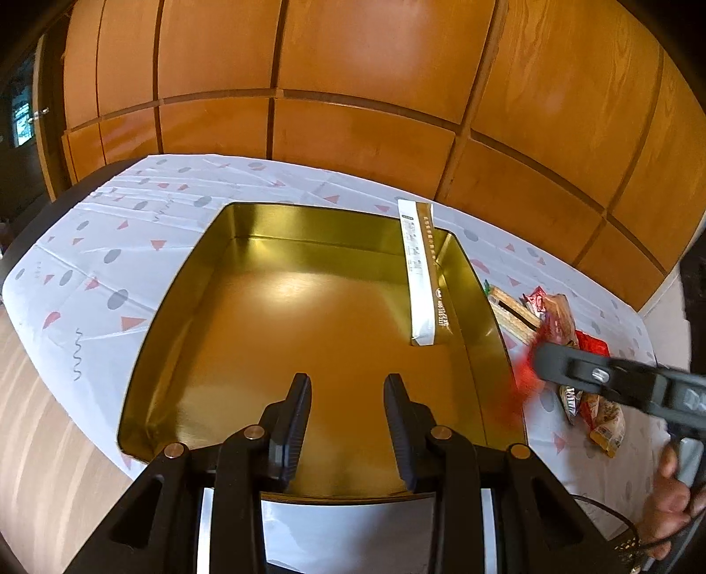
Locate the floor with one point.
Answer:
[40,420]

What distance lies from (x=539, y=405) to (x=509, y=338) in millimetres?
93

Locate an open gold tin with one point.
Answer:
[274,318]

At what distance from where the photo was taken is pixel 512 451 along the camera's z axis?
0.064m

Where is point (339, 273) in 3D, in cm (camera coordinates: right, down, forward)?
(-0.8, -3.9, 29.9)

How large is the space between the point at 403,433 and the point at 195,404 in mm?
173

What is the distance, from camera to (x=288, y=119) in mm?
450

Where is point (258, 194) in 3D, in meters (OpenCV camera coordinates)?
(-0.142, -0.182, 0.391)

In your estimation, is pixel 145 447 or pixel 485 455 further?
pixel 145 447

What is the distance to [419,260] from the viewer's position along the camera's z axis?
0.899 feet

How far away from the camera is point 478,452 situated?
71mm

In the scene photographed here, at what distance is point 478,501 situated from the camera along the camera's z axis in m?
0.048

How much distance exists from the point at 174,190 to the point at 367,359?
45.3 cm

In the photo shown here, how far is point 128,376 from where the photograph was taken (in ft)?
0.591

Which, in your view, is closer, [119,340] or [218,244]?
[119,340]

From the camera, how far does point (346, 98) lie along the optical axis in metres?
0.403

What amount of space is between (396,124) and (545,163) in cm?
30.4

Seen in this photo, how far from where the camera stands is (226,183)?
1.353 ft
